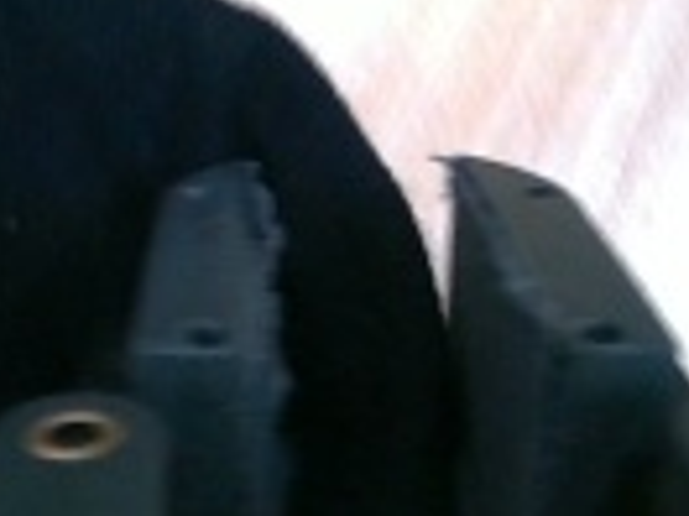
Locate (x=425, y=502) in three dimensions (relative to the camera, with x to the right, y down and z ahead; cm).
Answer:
(0.6, 1.9, 9.2)

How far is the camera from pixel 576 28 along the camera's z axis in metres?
0.143

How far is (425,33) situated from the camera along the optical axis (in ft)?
0.451

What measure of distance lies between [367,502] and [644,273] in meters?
0.061

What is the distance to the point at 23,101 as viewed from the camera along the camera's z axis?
0.096 m

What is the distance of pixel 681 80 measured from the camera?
5.72 inches

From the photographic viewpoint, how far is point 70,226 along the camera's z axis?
0.096 m

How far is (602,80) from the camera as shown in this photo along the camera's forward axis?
143 millimetres

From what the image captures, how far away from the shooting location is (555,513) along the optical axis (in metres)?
0.075

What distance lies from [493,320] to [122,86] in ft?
0.128

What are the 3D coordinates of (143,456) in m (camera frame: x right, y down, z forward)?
(-0.012, 0.012, 0.066)

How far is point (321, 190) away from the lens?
99mm

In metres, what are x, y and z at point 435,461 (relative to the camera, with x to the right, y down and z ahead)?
(0.007, 0.016, 0.091)

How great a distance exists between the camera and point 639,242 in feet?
0.463
